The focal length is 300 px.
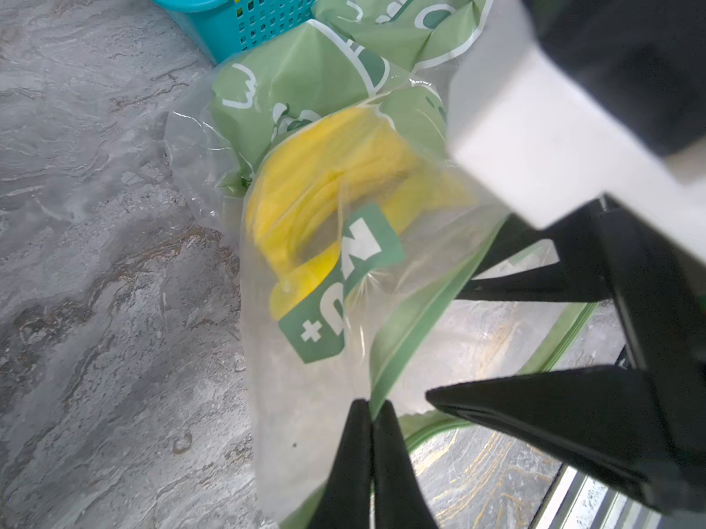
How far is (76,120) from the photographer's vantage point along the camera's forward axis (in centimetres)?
27.0

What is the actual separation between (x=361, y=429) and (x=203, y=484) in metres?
0.213

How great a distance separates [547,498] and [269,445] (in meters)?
0.235

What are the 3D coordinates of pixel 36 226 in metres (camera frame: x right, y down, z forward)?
(-0.248, -0.029, 0.252)

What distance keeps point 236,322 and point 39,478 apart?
150 mm

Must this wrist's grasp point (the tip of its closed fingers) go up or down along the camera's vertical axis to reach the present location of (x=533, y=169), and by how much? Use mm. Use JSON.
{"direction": "up", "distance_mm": 61}

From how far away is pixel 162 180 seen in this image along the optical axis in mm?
268

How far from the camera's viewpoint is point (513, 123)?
0.045 metres

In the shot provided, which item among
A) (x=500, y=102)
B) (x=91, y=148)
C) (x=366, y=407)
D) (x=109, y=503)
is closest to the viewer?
(x=500, y=102)

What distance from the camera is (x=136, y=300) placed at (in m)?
0.249

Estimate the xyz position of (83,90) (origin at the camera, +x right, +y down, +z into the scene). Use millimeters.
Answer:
(-239, -146, 276)

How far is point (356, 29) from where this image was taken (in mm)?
240

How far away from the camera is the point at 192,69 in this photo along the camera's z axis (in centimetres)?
29.0

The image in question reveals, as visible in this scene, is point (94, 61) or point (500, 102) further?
point (94, 61)

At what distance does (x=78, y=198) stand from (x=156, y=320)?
0.117 metres

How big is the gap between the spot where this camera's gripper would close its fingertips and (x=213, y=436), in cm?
19.2

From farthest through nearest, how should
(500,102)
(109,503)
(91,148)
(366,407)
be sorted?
(91,148), (109,503), (366,407), (500,102)

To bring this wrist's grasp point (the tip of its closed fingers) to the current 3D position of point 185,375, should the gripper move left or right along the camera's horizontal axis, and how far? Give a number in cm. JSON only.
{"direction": "left", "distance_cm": 13.4}

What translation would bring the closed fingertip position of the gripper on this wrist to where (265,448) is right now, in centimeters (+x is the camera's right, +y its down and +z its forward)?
(-7.2, 8.4, 13.9)

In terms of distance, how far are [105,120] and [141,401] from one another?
22.6 cm

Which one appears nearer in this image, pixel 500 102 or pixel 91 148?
pixel 500 102

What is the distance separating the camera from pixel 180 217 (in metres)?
0.264

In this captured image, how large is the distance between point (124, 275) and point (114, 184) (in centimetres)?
7.5

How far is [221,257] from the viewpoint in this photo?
26.0 cm

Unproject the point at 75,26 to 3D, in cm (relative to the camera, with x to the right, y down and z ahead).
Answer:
(-25.8, -20.9, 28.6)

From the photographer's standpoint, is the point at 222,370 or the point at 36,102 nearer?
the point at 222,370

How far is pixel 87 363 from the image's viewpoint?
0.780ft
